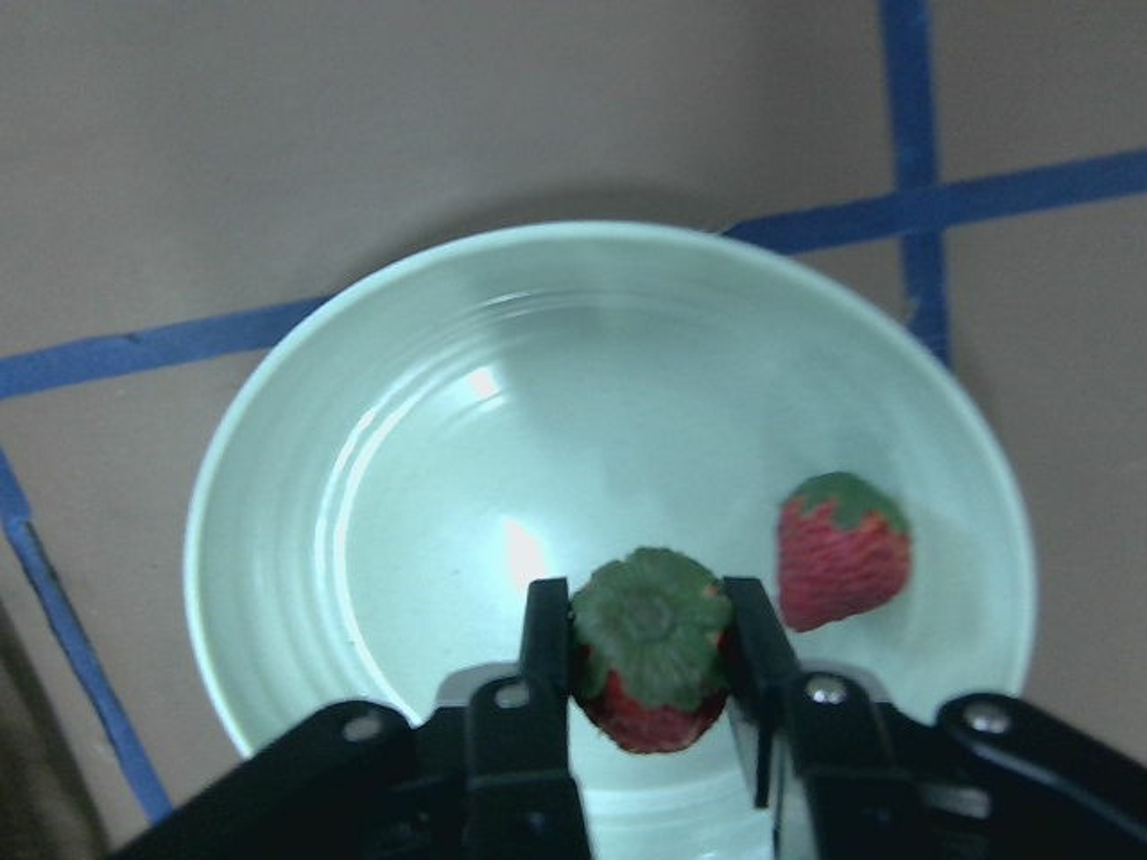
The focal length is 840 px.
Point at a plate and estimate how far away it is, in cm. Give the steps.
Pixel: (531, 402)
Edges: (191, 499), (1002, 456)
Span in the image = sqrt((1002 - 191)^2 + (499 - 456)^2) = 812 px
True span ≈ 17.9 cm
Depth = focal length * true span / span in the image = 840 * 17.9 / 812 = 18.5 cm
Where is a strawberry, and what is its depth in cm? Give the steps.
Pixel: (843, 533)
Edges: (842, 472), (847, 615)
Span in the image = sqrt((847 - 842)^2 + (615 - 472)^2) = 143 px
True span ≈ 3.3 cm
Depth = focal length * true span / span in the image = 840 * 3.3 / 143 = 19.4 cm
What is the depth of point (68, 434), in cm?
21.1
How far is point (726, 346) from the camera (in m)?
0.18
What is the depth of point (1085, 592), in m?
0.22
